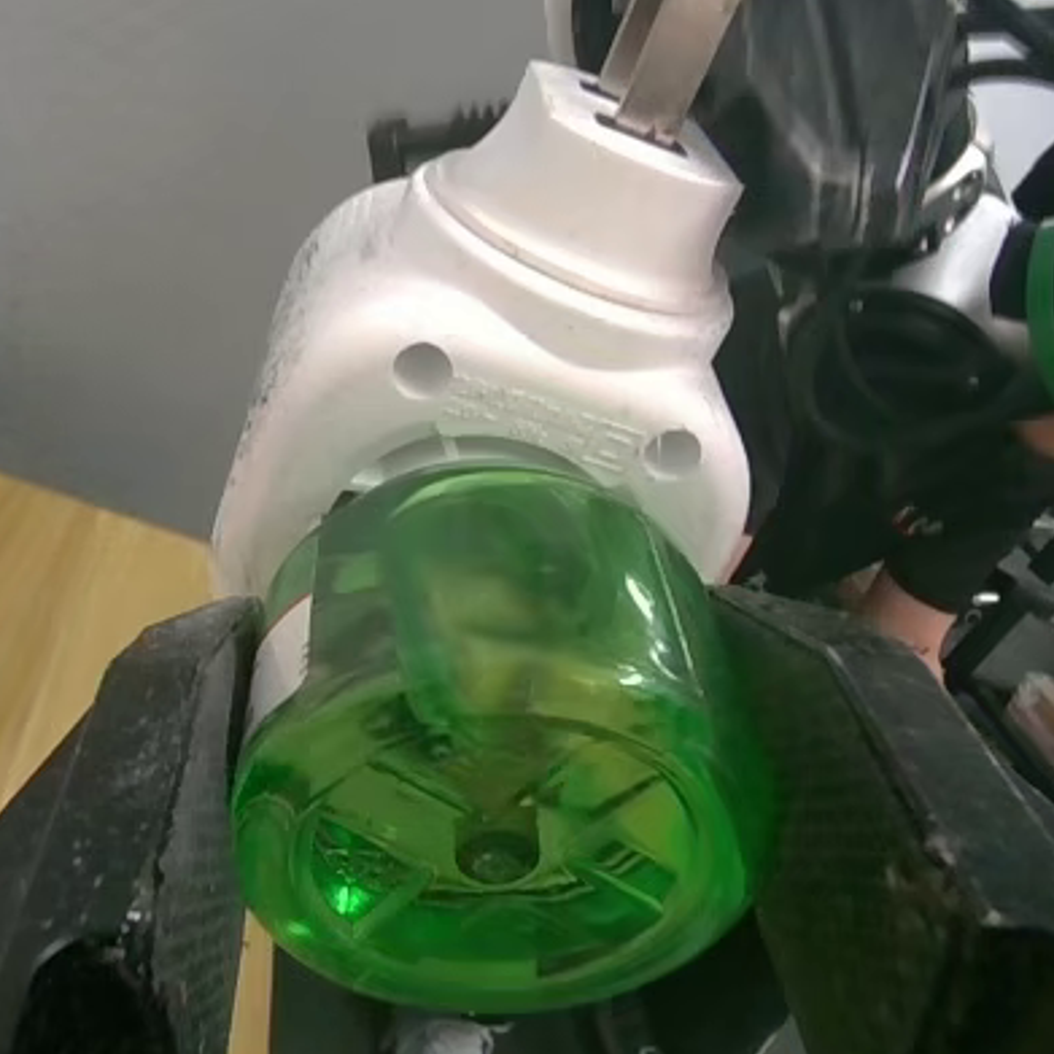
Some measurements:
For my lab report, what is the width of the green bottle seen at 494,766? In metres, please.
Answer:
about 0.037 metres
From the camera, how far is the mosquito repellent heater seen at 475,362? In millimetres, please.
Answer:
about 98 millimetres
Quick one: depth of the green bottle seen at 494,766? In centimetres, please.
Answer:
about 7.6 centimetres
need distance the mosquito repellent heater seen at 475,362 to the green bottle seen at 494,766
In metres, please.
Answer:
about 0.039 metres
